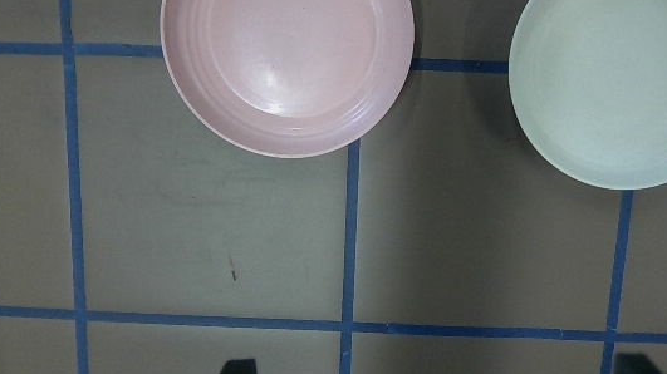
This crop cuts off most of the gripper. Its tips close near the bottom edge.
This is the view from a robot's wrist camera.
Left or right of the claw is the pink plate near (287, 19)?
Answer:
Left
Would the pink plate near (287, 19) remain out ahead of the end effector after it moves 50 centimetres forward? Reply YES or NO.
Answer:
NO
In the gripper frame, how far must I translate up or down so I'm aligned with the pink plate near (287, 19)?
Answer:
13.6 centimetres up
